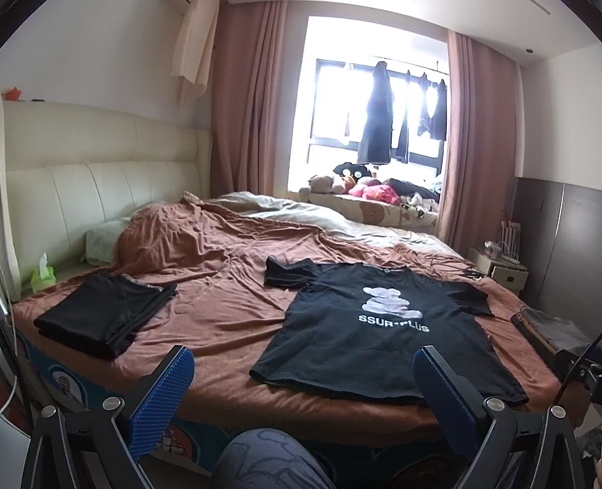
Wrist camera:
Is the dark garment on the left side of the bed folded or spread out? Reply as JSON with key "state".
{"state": "folded"}

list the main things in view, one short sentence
A bed with a brownish-pink cover, a black T-shirt, a folded dark garment, a padded headboard, pink curtains, plush toys and clothes hanging at the window.

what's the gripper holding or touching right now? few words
nothing, jaws are empty

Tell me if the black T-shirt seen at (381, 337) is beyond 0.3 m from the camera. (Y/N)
Y.

